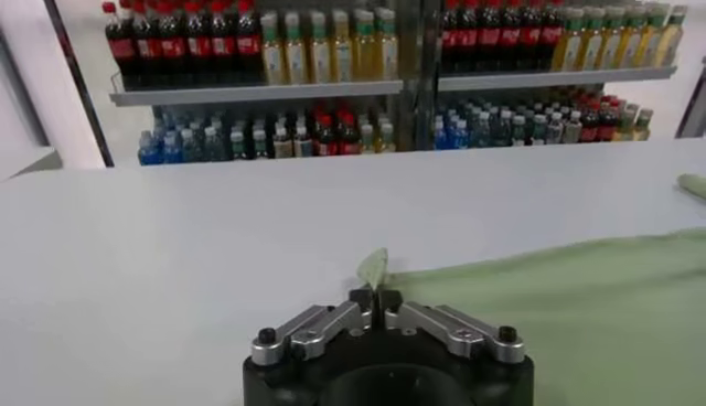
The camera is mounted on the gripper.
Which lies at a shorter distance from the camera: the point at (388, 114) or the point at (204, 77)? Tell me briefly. Going with the point at (204, 77).
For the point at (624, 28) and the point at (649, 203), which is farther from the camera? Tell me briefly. The farther one is the point at (624, 28).
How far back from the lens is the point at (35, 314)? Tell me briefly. I'd estimate 8.5in.
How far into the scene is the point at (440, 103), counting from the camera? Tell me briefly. I'd estimate 57.2in.
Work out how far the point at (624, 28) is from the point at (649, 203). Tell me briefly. They're about 48.5in apart.
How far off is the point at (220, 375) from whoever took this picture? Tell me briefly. The point at (220, 375) sits about 7.1in away.
